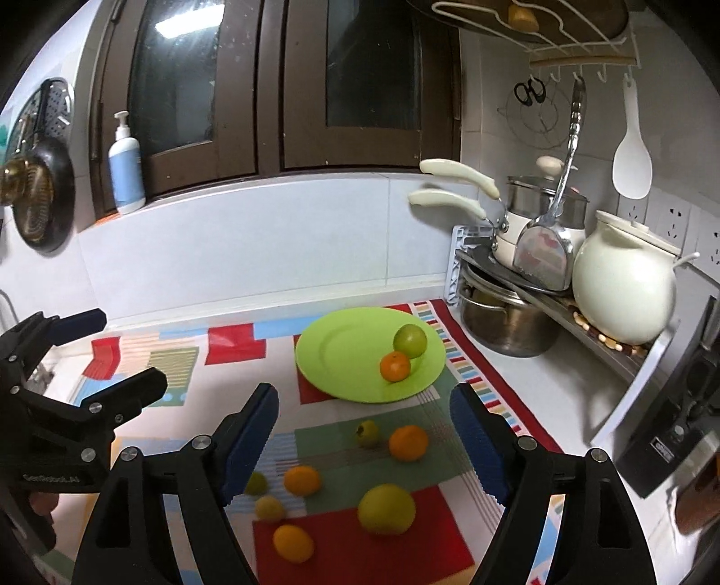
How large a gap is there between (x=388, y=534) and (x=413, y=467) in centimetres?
8.9

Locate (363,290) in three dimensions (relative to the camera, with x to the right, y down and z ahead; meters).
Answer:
(-0.001, -0.035, 0.512)

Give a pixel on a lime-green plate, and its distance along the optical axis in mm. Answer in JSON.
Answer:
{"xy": [341, 356], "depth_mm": 411}

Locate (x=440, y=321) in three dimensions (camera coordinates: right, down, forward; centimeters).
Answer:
(13.9, 2.2, 49.2)

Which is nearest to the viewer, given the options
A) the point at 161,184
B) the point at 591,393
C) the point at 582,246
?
the point at 582,246

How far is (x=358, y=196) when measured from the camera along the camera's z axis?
0.429 meters

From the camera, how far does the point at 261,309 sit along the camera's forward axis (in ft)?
1.515

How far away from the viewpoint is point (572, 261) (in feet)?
0.910

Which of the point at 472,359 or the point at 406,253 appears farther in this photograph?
the point at 406,253

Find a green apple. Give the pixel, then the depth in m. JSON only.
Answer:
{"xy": [409, 341], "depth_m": 0.388}

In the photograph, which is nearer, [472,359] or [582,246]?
[582,246]

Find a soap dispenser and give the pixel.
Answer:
[125, 167]

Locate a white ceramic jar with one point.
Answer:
(622, 293)

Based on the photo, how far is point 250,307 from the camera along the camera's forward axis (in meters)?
0.459

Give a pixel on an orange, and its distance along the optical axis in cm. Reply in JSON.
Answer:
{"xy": [394, 366], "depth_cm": 35.2}

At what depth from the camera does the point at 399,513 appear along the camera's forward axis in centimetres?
17.8

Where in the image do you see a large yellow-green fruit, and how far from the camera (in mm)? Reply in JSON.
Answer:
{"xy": [386, 509], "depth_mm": 181}

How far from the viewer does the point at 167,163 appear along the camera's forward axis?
35.4cm

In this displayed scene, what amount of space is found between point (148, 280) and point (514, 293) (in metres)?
0.602

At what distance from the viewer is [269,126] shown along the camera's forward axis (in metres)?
0.384

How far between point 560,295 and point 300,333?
16.19 inches

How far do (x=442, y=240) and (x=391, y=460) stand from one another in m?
0.404

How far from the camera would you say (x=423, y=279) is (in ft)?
1.782
